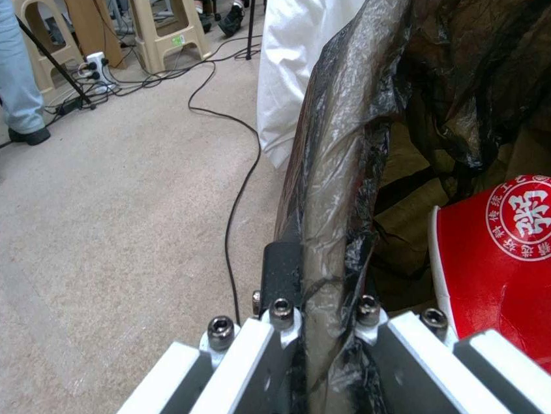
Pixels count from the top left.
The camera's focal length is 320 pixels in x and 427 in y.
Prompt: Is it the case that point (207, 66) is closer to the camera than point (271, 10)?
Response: No.

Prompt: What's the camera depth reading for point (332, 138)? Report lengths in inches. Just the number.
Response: 4.9

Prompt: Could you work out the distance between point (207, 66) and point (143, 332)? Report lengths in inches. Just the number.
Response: 47.8

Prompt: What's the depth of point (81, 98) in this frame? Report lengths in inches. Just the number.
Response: 61.2

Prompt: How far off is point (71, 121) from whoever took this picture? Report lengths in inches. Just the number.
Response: 56.8

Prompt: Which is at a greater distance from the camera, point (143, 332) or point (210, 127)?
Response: point (210, 127)

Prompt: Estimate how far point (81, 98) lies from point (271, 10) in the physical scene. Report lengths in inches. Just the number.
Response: 54.7

